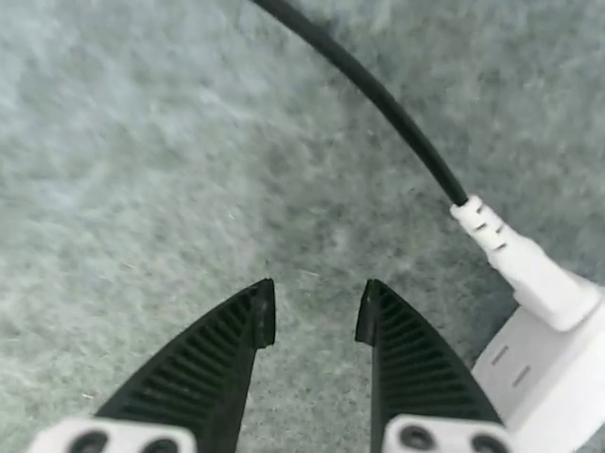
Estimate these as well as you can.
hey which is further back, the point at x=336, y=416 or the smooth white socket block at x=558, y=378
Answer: the point at x=336, y=416
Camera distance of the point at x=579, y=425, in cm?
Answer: ~10.5 cm
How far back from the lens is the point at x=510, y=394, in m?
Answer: ~0.115 m
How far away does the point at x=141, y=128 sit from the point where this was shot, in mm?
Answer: ~116 mm
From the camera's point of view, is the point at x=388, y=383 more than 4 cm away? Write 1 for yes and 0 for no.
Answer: 1
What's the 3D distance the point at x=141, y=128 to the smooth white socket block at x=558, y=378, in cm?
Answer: ~12.5 cm
